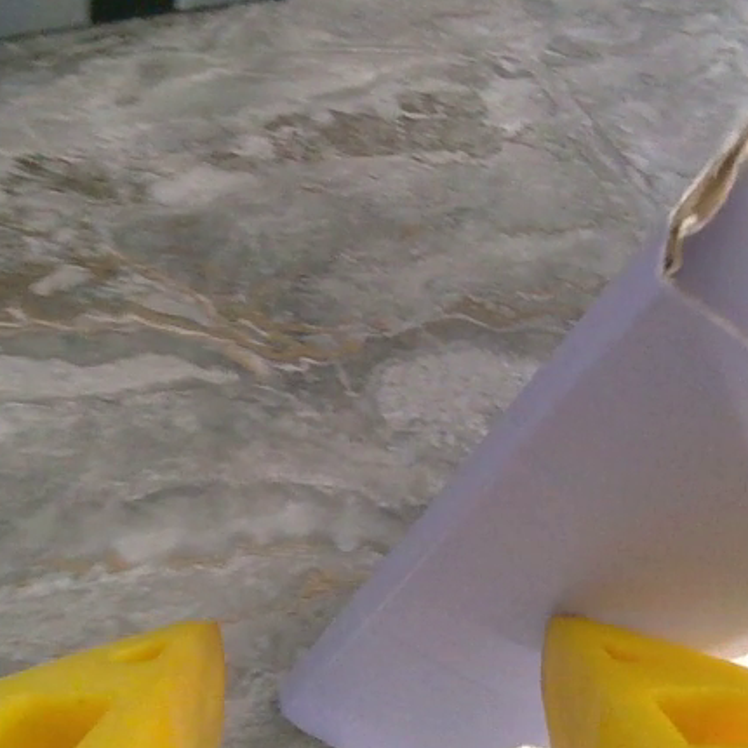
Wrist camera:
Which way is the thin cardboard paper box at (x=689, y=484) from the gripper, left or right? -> right
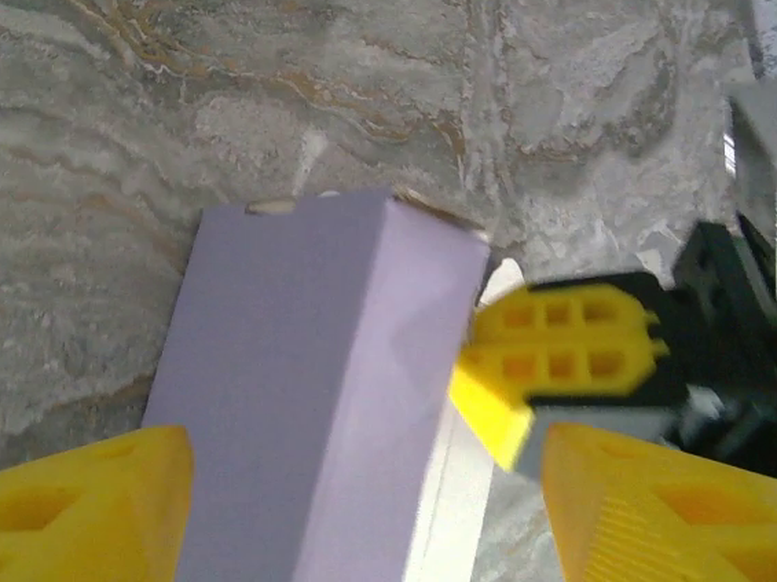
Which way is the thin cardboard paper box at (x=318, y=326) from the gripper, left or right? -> left
